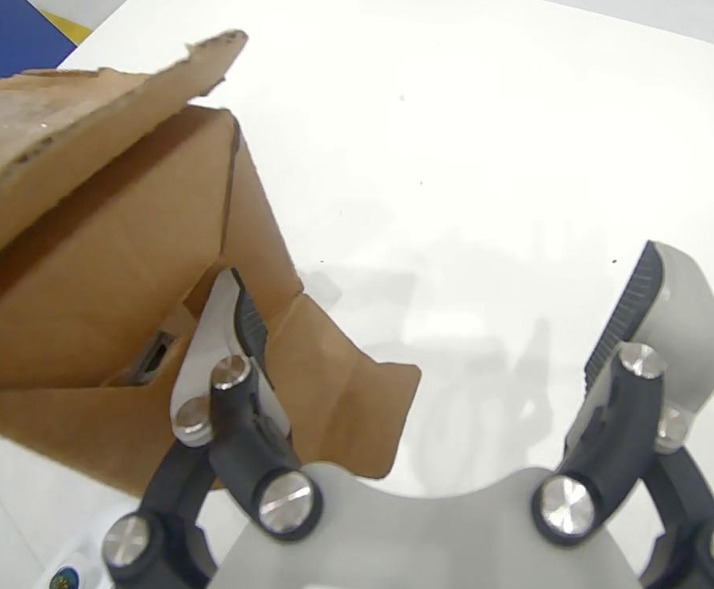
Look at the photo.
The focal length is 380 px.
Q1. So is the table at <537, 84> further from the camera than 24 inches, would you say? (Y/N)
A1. N

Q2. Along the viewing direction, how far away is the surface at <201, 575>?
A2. 77 millimeters

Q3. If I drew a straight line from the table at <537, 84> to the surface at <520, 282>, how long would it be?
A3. 201 millimeters

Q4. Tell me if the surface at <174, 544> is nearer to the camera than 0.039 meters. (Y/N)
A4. N

